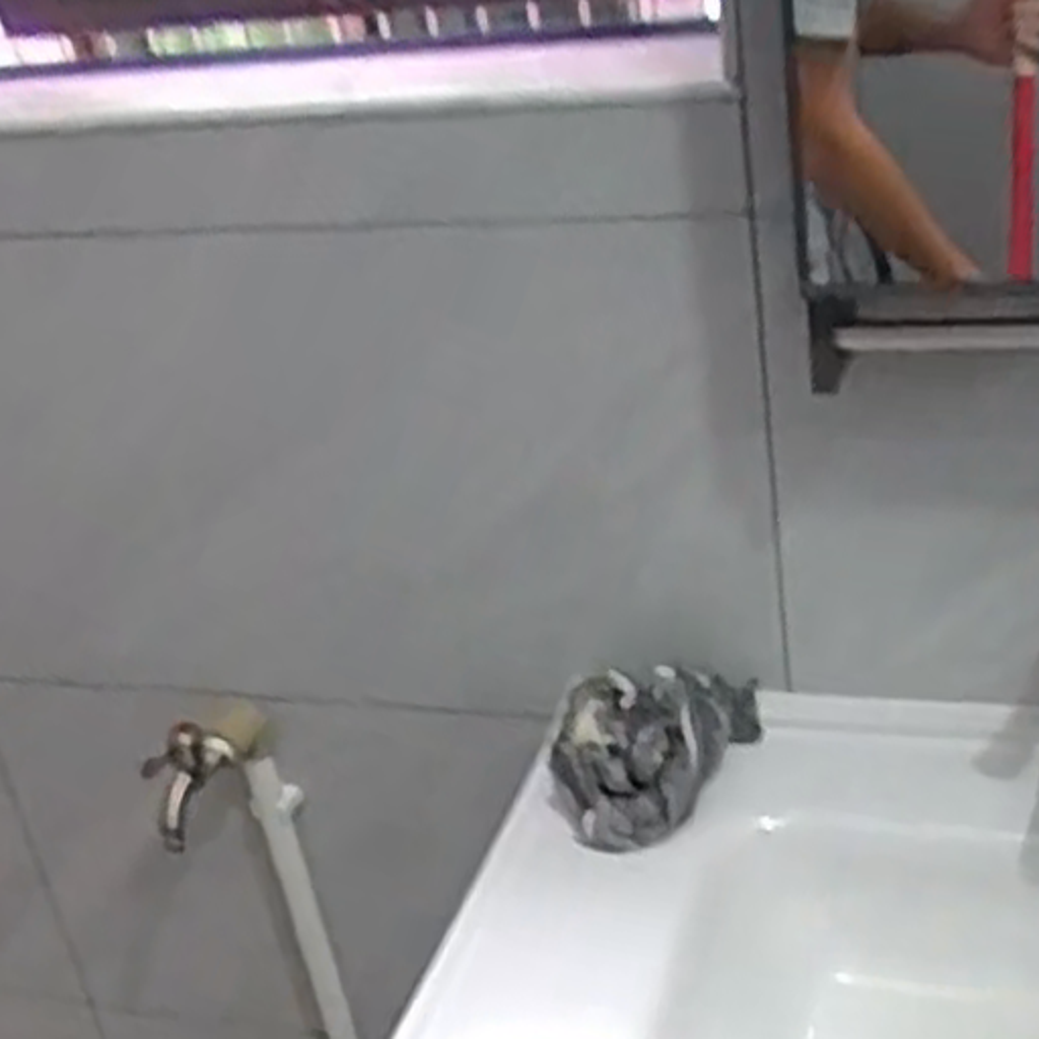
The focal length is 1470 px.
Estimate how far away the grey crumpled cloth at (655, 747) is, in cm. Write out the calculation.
Opposite edges: (554, 738), (759, 738)
Actual size ≈ 14.5 cm
Size in pixels = 759 - 554 = 205 px
Depth = focal length * actual size / size in pixels = 1470 * 14.5 / 205 = 104.0 cm
